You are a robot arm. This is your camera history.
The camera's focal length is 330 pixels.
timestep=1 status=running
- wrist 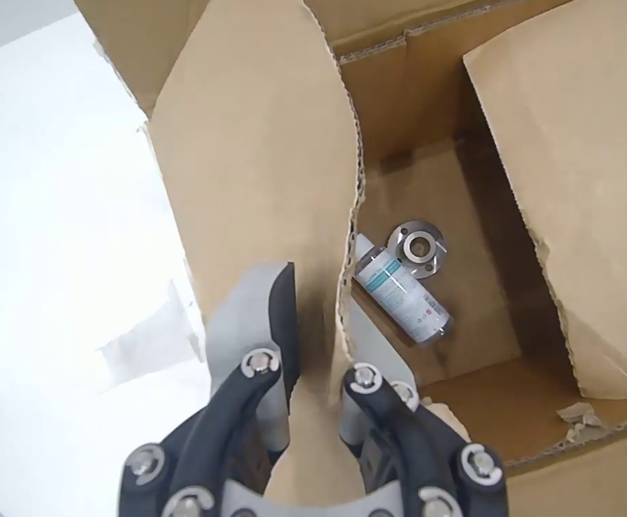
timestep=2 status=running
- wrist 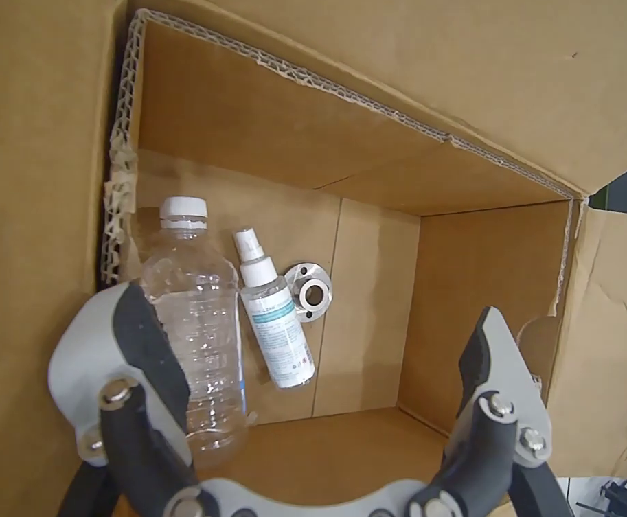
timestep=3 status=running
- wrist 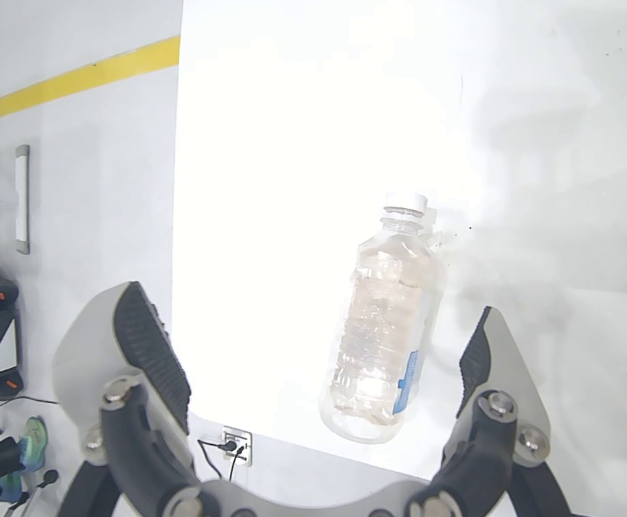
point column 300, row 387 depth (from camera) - 301 millimetres.
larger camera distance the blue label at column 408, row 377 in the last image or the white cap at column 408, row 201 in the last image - The white cap.
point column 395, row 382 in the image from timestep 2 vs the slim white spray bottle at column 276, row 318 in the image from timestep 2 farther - Point column 395, row 382 in the image from timestep 2.
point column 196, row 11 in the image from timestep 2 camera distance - 116 millimetres.
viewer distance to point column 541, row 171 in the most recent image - 238 millimetres.
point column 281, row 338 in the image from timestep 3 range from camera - 310 millimetres.
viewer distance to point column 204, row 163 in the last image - 348 millimetres.
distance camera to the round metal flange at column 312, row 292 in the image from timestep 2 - 292 millimetres.
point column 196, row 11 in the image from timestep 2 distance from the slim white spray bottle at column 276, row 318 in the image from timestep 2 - 193 millimetres.
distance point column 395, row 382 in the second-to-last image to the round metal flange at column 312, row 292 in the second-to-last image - 162 millimetres.
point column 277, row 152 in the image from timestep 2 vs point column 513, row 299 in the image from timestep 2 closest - Point column 277, row 152 in the image from timestep 2.
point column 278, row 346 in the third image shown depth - 311 millimetres.
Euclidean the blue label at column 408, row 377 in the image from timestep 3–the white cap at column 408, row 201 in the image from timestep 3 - 137 millimetres.
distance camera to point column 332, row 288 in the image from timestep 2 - 297 millimetres.
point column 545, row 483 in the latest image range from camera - 71 millimetres.
